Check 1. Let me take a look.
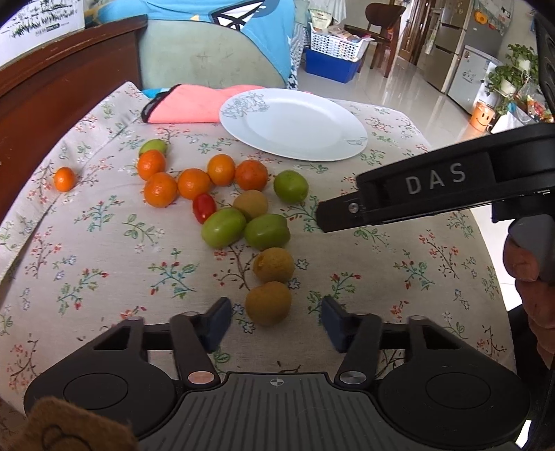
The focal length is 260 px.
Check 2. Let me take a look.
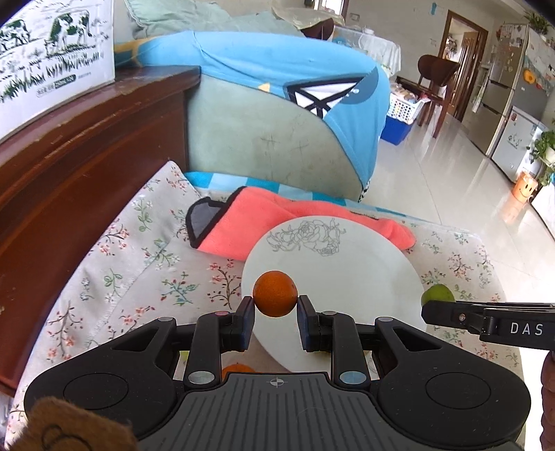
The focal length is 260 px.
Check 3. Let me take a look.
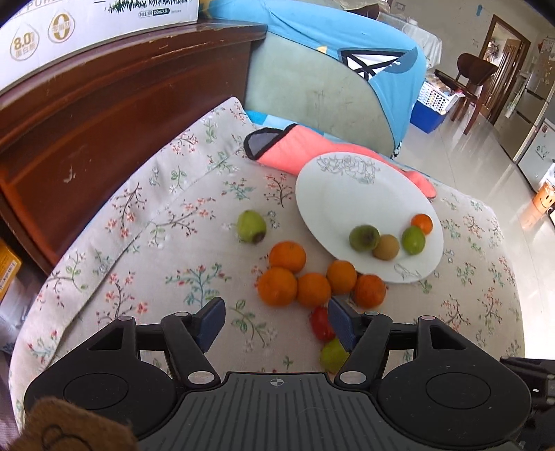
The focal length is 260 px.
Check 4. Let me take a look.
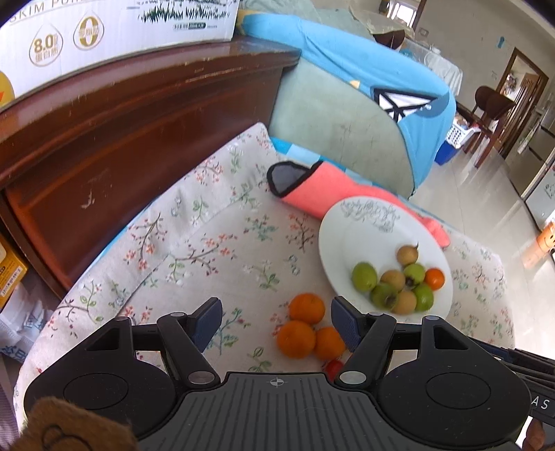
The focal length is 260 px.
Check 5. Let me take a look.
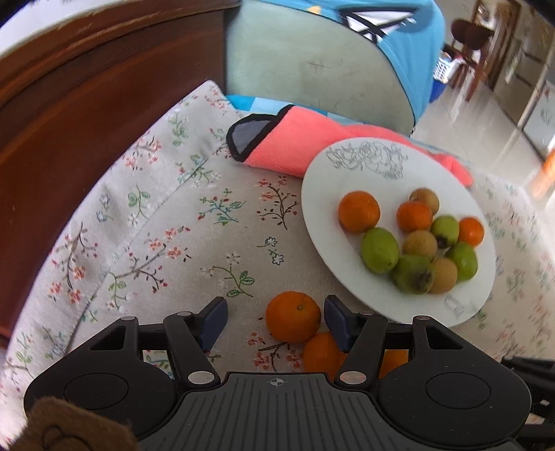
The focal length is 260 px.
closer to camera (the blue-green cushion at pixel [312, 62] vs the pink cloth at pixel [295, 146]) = The pink cloth.
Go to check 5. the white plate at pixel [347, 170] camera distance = 232mm.
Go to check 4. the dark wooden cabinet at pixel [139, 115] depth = 180mm.
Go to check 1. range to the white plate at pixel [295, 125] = 333mm.
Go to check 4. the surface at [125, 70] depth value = 143mm.
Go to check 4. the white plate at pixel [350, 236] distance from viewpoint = 317mm.
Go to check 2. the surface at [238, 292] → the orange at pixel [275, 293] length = 127mm.
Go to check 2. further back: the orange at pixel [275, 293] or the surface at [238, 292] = The surface at [238, 292].
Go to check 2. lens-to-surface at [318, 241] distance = 305mm.
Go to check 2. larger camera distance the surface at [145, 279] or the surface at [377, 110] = The surface at [377, 110].
